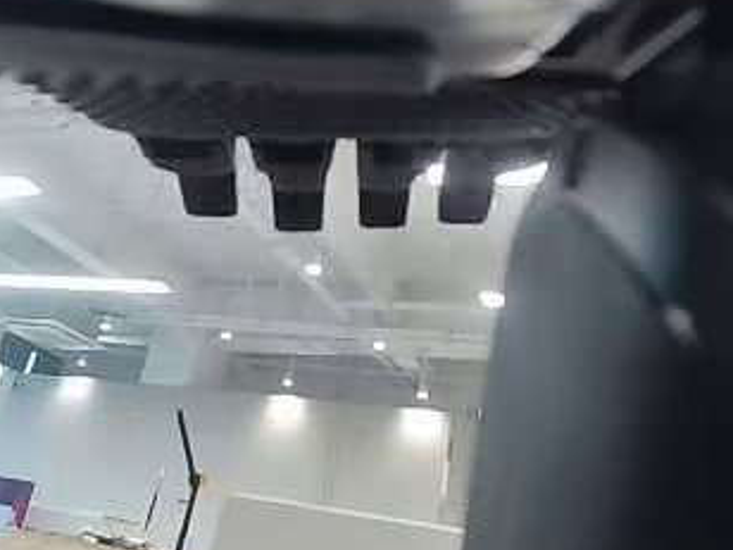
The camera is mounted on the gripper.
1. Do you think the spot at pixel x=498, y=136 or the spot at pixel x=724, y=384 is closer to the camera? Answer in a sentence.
The spot at pixel x=724, y=384 is nearer the lens.
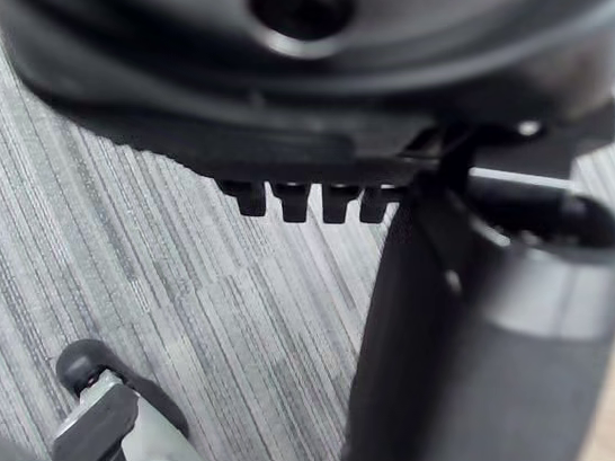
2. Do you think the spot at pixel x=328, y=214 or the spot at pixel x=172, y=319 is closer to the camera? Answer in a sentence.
The spot at pixel x=328, y=214 is nearer the lens.
